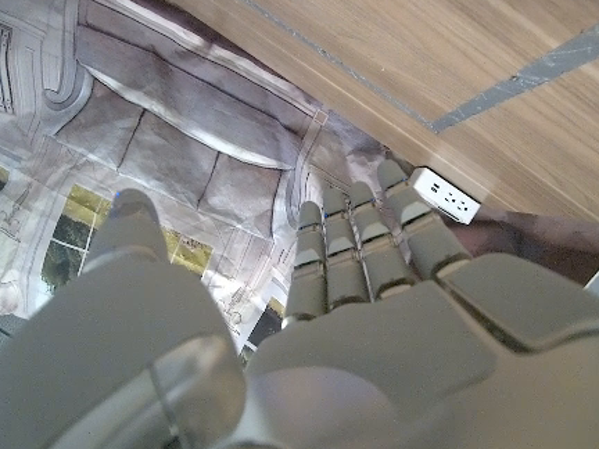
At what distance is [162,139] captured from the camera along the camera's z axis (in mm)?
737

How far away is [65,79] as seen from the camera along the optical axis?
74.6 cm

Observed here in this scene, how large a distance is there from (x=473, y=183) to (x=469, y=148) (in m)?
0.150

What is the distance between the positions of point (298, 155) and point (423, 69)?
424 mm

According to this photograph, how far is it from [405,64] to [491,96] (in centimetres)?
8.9

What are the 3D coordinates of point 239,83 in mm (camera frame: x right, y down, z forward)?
(-136, -297, 727)

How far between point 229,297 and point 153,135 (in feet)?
1.287

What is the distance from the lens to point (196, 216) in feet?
2.439

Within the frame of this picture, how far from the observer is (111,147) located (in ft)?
2.386

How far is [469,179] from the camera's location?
524 millimetres

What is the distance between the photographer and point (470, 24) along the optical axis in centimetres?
21.2

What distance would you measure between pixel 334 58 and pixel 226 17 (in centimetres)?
25.5

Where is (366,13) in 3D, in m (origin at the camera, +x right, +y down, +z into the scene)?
(0.062, -0.175, 0.281)

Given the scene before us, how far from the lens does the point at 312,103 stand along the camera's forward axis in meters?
0.698

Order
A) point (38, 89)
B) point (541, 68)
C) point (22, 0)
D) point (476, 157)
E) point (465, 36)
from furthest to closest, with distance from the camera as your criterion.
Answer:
point (38, 89) → point (22, 0) → point (476, 157) → point (465, 36) → point (541, 68)

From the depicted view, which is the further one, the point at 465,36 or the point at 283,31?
the point at 283,31

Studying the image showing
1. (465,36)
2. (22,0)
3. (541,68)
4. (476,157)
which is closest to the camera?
(541,68)

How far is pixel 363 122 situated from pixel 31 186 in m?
0.763

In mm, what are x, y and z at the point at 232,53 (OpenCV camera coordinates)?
(-146, -348, 704)

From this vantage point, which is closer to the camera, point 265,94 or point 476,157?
point 476,157

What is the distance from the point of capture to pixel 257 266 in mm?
769

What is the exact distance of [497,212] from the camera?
0.653 meters

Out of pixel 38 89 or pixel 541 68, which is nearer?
pixel 541 68
